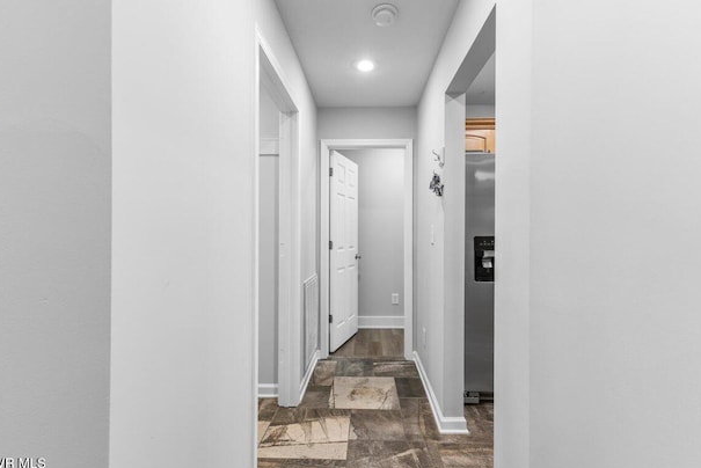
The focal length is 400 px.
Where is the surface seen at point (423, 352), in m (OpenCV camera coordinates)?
(0.64, 1.05, 3.46)

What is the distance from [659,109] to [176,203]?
1.07m

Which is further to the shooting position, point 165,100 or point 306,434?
point 306,434

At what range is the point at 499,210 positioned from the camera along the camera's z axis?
152cm

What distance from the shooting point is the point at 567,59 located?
1017 mm

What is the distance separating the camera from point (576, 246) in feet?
3.19

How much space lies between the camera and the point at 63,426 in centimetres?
69

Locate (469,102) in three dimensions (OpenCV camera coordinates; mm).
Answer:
(1191, -1310, 3941)

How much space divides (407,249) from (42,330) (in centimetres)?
348

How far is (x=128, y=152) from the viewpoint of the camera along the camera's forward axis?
0.82 m

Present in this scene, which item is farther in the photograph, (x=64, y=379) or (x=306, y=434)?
(x=306, y=434)

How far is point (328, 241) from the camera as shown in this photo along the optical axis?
406cm

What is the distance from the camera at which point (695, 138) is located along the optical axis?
2.08 feet

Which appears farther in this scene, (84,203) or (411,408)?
(411,408)

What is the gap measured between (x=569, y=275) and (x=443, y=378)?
1.77 m

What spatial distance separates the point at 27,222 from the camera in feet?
2.17

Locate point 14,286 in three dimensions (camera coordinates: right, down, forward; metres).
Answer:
(-0.54, 0.09, 0.64)

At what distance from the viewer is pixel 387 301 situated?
5333mm

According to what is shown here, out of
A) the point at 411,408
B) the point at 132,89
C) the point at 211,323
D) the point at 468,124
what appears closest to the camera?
the point at 132,89

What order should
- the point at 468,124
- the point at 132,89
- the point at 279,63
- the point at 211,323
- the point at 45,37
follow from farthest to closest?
the point at 468,124 > the point at 279,63 > the point at 211,323 > the point at 132,89 > the point at 45,37

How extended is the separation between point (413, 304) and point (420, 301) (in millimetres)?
279

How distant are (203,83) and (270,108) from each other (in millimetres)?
2046

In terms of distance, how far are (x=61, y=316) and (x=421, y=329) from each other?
3.25 metres
